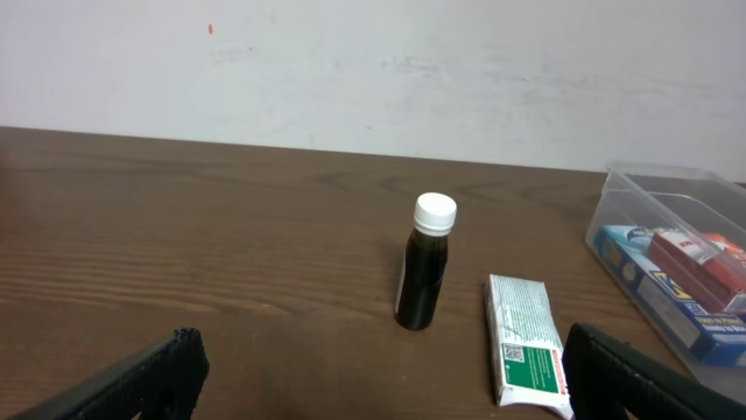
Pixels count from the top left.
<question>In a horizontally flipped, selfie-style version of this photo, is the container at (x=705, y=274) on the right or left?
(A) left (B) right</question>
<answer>(A)</answer>
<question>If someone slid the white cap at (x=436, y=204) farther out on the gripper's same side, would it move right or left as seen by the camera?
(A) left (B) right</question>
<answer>(B)</answer>
